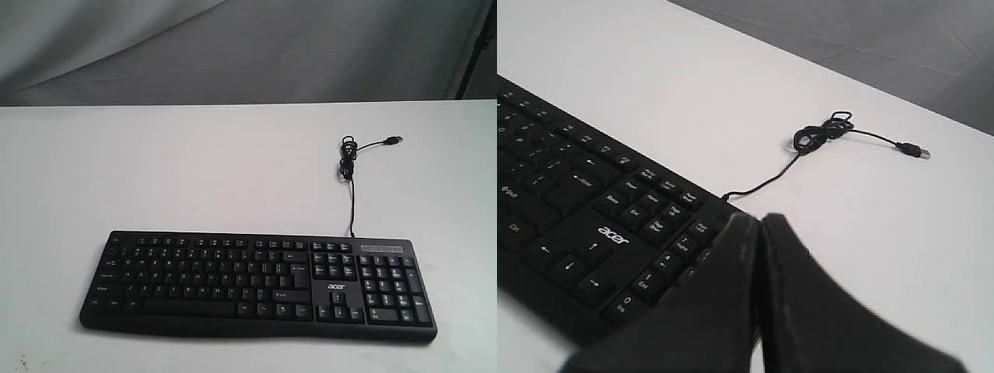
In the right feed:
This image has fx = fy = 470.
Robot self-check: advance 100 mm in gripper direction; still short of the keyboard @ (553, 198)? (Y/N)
Y
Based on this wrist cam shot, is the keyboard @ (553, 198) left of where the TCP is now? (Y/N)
Y
